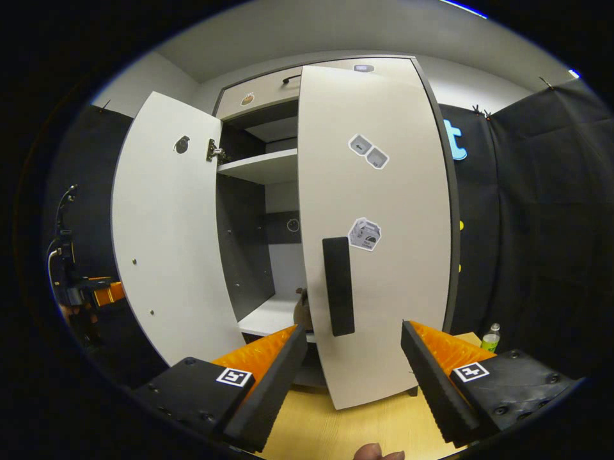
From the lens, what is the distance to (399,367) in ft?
1.047

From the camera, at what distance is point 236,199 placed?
0.538 meters

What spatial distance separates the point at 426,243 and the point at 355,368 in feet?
1.086

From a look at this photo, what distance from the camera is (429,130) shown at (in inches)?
11.36

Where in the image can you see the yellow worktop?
(346, 429)

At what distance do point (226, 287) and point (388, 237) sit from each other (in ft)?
1.264

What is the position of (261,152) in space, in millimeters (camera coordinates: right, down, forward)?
(-167, -303, 657)

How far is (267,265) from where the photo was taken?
0.693m

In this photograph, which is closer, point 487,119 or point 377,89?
point 377,89

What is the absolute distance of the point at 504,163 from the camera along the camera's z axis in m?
0.670

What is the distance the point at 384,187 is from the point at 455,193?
0.134m

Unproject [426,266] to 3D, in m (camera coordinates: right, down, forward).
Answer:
(0.204, 0.071, 0.303)

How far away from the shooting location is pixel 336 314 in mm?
327

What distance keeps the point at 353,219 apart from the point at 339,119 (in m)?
0.210

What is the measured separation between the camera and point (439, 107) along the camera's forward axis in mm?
282

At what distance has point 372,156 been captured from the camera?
312mm

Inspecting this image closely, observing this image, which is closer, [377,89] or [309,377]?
[377,89]
